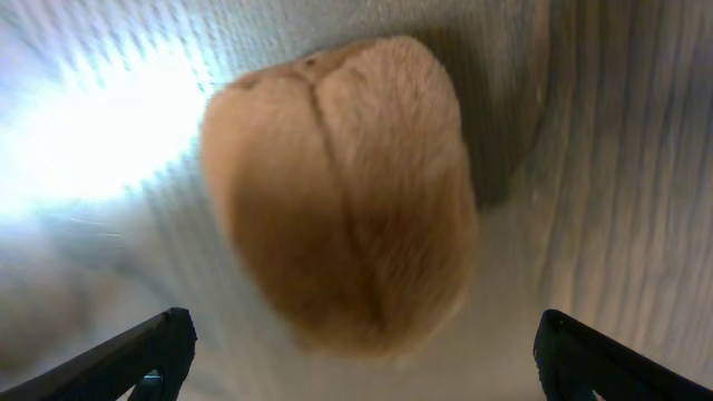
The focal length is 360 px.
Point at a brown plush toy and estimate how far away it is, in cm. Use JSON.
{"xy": [335, 154], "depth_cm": 7.8}
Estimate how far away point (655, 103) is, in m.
0.160
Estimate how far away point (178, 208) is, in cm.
16.9
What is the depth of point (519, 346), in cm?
21.5
